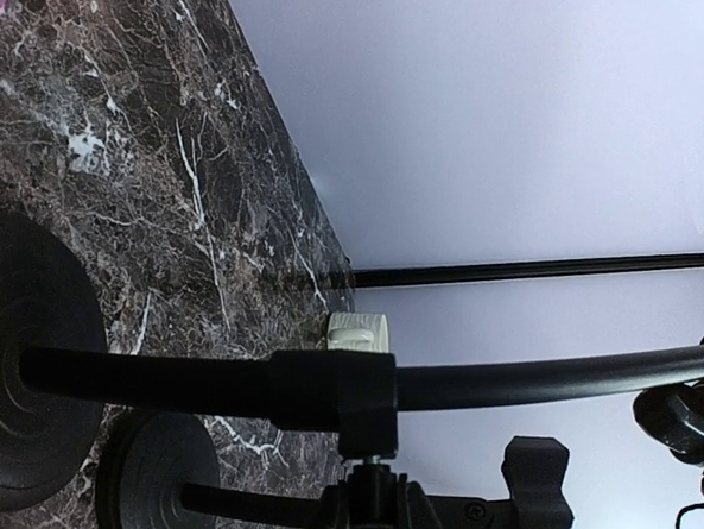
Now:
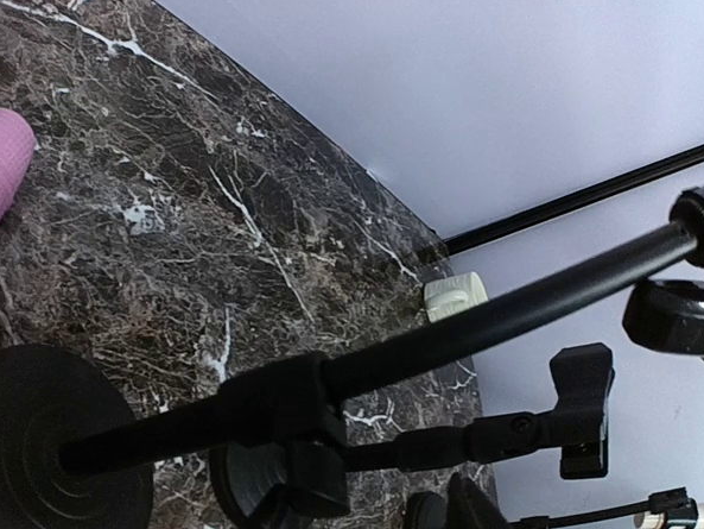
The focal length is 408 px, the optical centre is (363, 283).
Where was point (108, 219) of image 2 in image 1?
[49, 139]
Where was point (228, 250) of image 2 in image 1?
[167, 224]
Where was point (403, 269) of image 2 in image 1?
[316, 292]
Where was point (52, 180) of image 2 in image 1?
[2, 61]
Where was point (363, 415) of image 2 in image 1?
[255, 442]
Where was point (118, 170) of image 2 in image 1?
[81, 82]
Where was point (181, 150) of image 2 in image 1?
[154, 88]
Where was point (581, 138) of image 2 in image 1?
[524, 217]
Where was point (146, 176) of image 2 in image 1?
[109, 103]
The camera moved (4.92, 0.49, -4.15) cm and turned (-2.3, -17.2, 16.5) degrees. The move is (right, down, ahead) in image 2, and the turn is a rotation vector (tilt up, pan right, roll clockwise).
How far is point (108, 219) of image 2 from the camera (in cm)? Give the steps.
Same point in image 1: (49, 139)
Lens distortion: too large to triangulate
Depth ≈ 22.1 cm
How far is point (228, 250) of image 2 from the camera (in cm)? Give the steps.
Same point in image 1: (167, 224)
Lens distortion: too large to triangulate
Depth ≈ 31.2 cm
